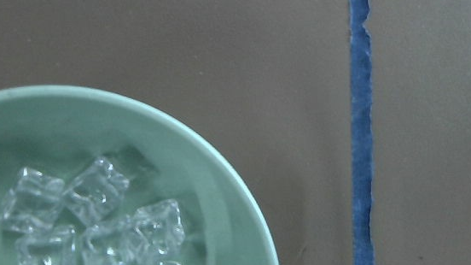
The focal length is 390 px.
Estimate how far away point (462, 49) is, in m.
0.181
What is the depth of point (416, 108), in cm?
18.1
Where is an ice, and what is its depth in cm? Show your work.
Pixel: (31, 204)
Opposite edges: (21, 232), (43, 174)
Size in the image = √((43 − 21)² + (232 − 174)²) = 62 px
Real size ≈ 2.6 cm
Depth = focal length × real size / size in the image = 390 × 2.6 / 62 = 16.4 cm
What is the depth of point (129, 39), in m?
0.170
